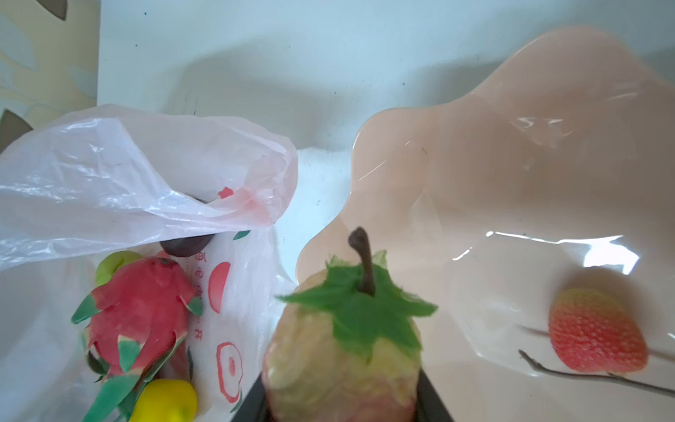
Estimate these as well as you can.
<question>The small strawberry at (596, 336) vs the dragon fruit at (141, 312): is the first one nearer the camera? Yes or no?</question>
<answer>yes</answer>
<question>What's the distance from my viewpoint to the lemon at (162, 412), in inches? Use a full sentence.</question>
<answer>The range from the camera to the lemon at (162, 412) is 11.8 inches.</answer>
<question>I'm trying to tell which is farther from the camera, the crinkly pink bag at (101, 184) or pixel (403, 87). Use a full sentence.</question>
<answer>Of the pair the crinkly pink bag at (101, 184) and pixel (403, 87), the one farther out is pixel (403, 87).</answer>
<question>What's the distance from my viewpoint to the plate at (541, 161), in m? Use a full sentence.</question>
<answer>The plate at (541, 161) lies at roughly 0.167 metres from the camera.</answer>
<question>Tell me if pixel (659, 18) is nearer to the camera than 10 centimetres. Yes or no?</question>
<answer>no</answer>
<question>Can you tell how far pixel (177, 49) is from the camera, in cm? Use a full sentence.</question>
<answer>In camera coordinates, pixel (177, 49) has a depth of 39.4 centimetres.</answer>
